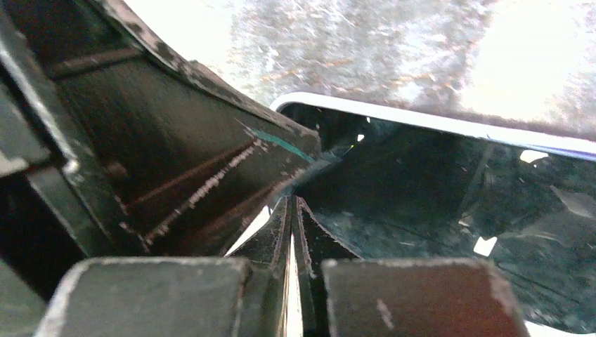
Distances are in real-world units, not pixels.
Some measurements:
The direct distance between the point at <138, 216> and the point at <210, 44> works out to 11.3 cm.
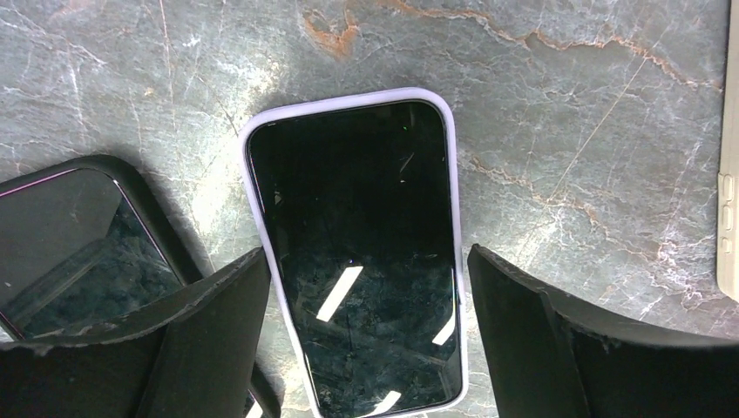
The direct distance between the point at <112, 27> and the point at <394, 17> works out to 9.3 cm.
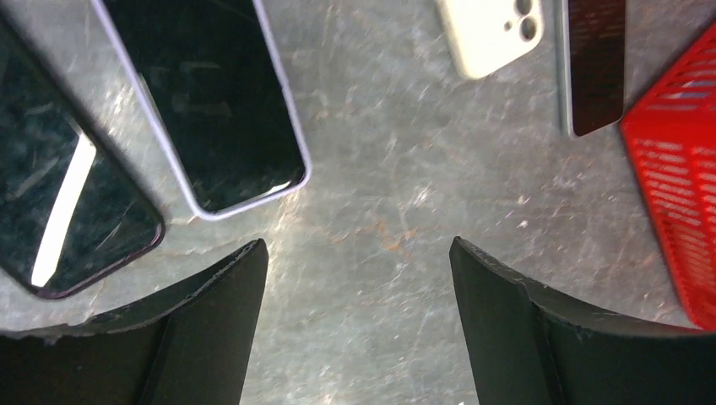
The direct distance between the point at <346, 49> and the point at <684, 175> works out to 31.5 cm.
